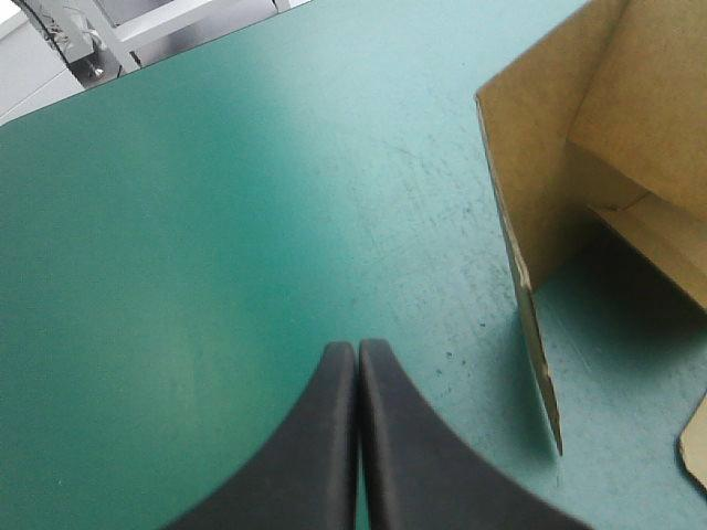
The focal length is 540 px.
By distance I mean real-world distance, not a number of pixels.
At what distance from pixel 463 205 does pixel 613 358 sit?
152mm

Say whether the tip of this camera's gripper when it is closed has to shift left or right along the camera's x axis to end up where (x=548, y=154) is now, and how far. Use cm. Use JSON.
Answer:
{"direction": "right", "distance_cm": 10.2}

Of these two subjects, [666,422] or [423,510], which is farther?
[666,422]

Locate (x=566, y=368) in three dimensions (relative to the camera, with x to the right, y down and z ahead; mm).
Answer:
(135, 81, 343)

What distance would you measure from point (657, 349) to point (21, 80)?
1.550 metres

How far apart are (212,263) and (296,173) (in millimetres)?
108

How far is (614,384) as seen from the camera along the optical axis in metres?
0.331

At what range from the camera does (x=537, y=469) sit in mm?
315

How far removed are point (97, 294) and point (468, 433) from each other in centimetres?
31.7

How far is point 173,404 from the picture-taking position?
38.8cm

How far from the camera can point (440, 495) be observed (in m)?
0.064

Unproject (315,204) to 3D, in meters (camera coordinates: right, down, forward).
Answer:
(-0.029, -0.028, 0.461)

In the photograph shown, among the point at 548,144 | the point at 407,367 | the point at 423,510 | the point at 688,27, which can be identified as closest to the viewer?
the point at 423,510

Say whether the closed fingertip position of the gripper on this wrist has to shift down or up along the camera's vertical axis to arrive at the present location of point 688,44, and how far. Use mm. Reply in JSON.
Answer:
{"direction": "up", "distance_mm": 112}

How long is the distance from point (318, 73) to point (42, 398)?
1.236 ft

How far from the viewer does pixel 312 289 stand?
415 mm

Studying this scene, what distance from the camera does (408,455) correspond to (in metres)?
0.074

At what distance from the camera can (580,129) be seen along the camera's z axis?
11.18 inches

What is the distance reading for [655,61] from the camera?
0.795 feet

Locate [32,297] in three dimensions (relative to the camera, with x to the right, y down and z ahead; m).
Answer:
(-0.272, 0.051, 0.474)

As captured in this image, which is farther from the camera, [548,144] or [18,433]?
[18,433]

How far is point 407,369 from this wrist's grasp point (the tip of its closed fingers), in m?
0.253

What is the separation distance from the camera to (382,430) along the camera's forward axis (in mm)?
81

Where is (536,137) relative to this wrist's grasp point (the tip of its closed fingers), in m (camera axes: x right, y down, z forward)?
(0.090, -0.081, 0.149)

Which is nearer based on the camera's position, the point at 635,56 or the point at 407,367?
the point at 635,56

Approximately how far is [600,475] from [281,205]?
301 millimetres

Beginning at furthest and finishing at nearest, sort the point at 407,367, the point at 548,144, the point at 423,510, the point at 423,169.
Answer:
the point at 423,169
the point at 407,367
the point at 548,144
the point at 423,510
